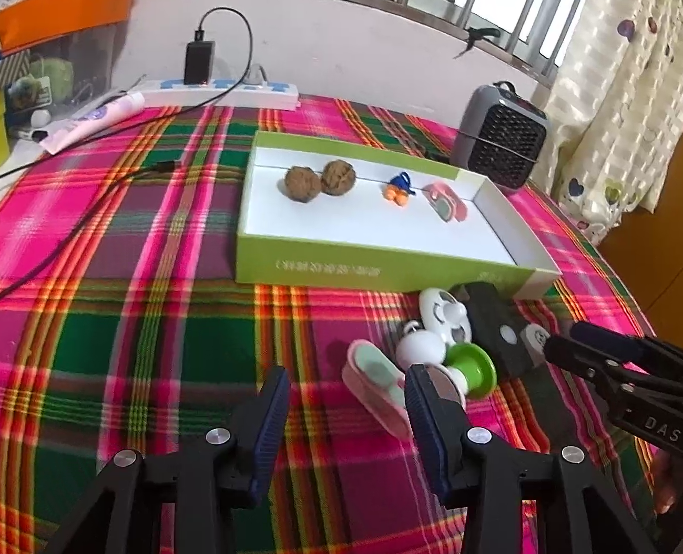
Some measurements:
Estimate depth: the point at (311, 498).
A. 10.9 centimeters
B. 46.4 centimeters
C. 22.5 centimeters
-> A
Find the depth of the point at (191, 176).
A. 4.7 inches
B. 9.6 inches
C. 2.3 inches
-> B
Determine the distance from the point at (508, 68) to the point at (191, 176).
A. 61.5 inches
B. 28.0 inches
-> B
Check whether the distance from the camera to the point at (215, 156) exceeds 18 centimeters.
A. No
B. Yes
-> B
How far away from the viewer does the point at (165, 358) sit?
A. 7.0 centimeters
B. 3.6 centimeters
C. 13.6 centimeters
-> C
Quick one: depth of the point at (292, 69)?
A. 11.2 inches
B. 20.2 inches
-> B
